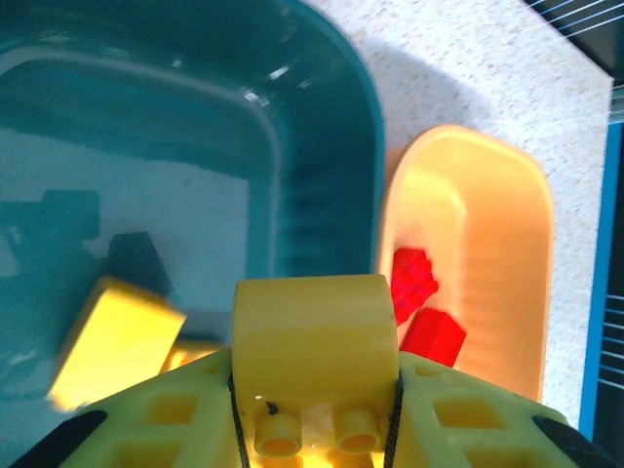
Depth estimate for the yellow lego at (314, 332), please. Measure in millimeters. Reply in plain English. The yellow lego at (314, 332) sits 71 millimeters from the camera.
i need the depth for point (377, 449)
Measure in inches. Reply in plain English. Measured from the camera, point (377, 449) is 2.8 inches away.
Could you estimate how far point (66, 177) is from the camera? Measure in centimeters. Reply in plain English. In this image, the depth of point (66, 177) is roughly 15.3 centimeters.
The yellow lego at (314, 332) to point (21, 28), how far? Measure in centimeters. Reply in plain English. The real-world distance between the yellow lego at (314, 332) and point (21, 28) is approximately 15.6 centimeters.
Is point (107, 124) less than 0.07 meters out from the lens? nope
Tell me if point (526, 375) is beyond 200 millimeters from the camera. yep
